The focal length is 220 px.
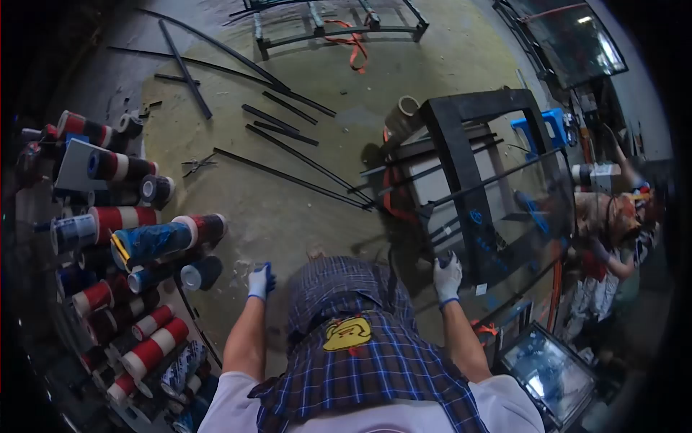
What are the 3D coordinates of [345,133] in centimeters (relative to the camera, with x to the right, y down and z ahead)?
(2.9, -55.7, 129.0)

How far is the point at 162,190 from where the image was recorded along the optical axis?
1.075 metres

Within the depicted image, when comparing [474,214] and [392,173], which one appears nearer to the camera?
[474,214]

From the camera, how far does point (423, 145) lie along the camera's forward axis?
1.014m

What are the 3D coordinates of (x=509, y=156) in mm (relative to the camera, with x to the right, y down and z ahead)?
(1399, -555, 1384)

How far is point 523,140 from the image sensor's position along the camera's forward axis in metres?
1.417

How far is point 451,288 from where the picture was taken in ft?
1.635

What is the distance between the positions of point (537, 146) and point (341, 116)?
1.170 m

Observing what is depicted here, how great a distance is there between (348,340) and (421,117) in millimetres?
772

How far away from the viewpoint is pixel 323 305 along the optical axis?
0.459 metres

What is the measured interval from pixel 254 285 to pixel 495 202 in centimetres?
136.2

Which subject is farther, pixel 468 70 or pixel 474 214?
pixel 468 70

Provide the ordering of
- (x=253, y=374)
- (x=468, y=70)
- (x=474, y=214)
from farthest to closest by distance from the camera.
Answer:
(x=468, y=70), (x=474, y=214), (x=253, y=374)

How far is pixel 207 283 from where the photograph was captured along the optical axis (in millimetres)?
1263

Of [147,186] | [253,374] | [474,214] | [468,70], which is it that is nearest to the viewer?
[253,374]

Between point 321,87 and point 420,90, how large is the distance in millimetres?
726

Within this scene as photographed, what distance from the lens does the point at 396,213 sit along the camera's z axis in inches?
51.97

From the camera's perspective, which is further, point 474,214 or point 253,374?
point 474,214

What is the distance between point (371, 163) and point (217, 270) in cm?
119.7

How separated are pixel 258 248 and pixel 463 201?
1.136m

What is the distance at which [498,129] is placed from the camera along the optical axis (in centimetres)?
140.6

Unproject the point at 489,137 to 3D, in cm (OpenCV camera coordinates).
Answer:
(97.4, -56.3, 114.2)

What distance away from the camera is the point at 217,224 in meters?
1.204
